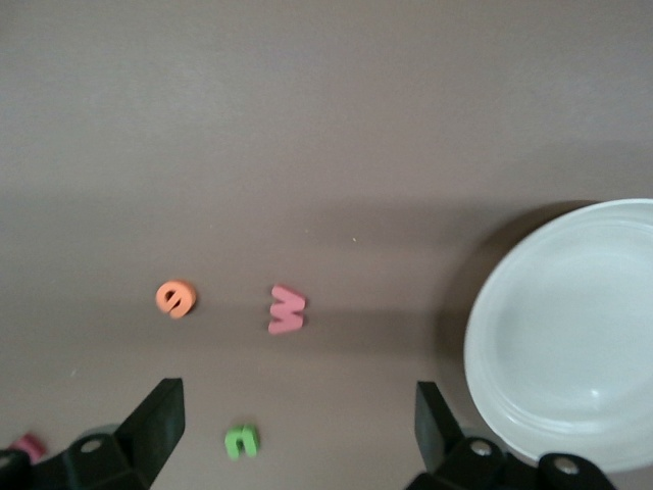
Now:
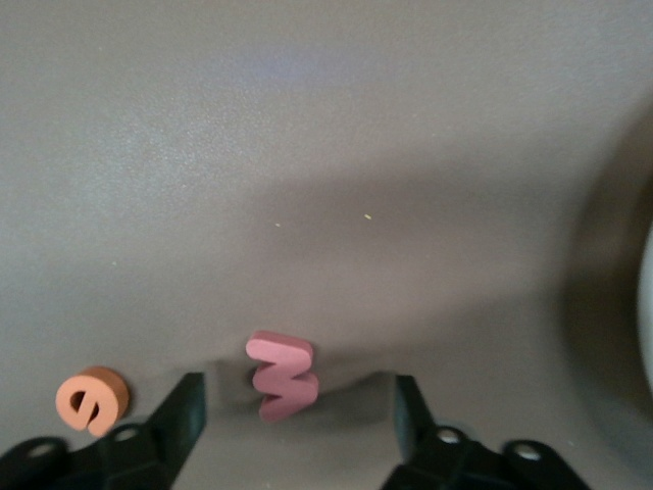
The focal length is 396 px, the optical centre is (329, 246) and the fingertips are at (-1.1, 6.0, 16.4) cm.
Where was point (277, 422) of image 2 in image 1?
[275, 335]
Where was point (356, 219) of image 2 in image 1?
[348, 239]
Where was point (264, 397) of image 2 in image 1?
[272, 319]
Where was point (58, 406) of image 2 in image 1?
[157, 296]
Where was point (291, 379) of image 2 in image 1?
[291, 313]
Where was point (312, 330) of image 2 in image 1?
[309, 290]
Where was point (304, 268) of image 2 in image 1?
[314, 257]
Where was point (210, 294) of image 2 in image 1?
[259, 256]
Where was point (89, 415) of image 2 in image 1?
[173, 305]
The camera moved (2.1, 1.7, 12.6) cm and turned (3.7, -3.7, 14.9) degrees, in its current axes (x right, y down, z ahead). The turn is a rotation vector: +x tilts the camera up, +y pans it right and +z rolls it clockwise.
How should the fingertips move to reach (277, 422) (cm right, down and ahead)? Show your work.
Match in image 1: (275, 335)
Lens distortion: small
Corrected for the turn = (275, 335) rotated by (-3.7, 3.7, -14.9) degrees = (328, 369)
Parallax in y = 369 - 422 = -53 px
Pixels from centre = 369 - 246 = 123 px
Depth = (focal length * move down - pixels from centre * move ahead) / parallax = (396 * 1.7 - 123 * 12.6) / (-53) = (673.2 - 1549.8) / (-53) = -876.6 / (-53) = 16.5 cm
Right of the camera = (x - centre x) * depth / focal length = (277 - 329) * 16.5 / 396 = -2.2 cm
Down from the camera = (y - centre y) * depth / focal length = (422 - 246) * 16.5 / 396 = 7.3 cm
Offset = (right, down, depth) - fingertips = (-2.2, 7.3, 16.5) - (-1.1, 6.0, 16.4) = (-1.1, 1.3, 0.1) cm
Would closing now pinch that exact spot? maybe
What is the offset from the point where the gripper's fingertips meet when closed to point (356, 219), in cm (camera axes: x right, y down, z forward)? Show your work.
Match in image 1: (348, 239)
Lens distortion: small
Corrected for the turn = (348, 239) rotated by (-3.7, 3.7, -14.9) degrees = (374, 256)
Parallax in y = 256 - 219 = 37 px
Pixels from centre = 256 - 246 = 10 px
Depth = (focal length * move down - pixels from centre * move ahead) / parallax = (396 * 1.7 - 10 * 12.6) / 37 = (673.2 - 126) / 37 = 547.2 / 37 = 14.8 cm
Right of the camera = (x - centre x) * depth / focal length = (356 - 329) * 14.8 / 396 = 1.0 cm
Down from the camera = (y - centre y) * depth / focal length = (219 - 246) * 14.8 / 396 = -1.0 cm
Offset = (right, down, depth) - fingertips = (1.0, -1.0, 14.8) - (-1.1, 6.0, 16.4) = (2.1, -7.0, -1.6) cm
Would closing now pinch that exact spot? no
